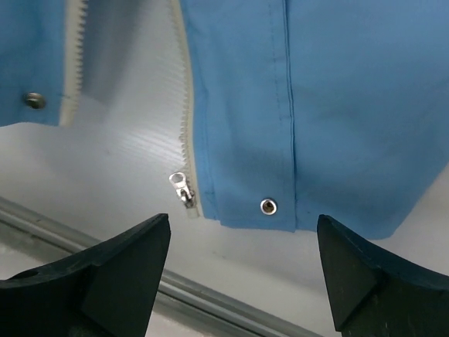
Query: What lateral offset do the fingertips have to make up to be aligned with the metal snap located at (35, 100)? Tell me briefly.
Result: 111 mm left, approximately.
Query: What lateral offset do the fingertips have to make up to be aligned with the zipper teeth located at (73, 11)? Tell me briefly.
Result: 79 mm left, approximately.
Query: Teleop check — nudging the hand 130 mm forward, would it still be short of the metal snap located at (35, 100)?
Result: no
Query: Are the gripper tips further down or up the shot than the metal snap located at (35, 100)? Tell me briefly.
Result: In the shot, the gripper tips appear further down.
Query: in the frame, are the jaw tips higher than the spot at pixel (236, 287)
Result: Yes.
